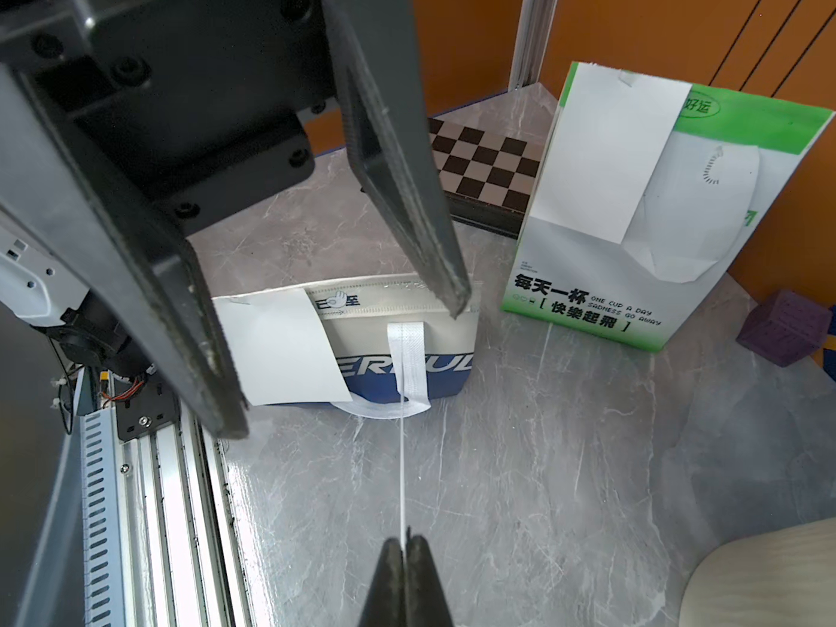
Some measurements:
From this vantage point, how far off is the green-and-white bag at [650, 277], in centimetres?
about 42.4 centimetres
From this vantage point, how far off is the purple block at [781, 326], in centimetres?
about 46.2 centimetres
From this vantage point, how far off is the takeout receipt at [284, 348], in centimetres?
about 28.8 centimetres
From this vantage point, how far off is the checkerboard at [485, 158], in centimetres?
about 62.9 centimetres
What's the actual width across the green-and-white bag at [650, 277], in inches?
about 7.8 inches
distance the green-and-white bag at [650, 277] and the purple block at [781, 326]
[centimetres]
about 18.5 centimetres
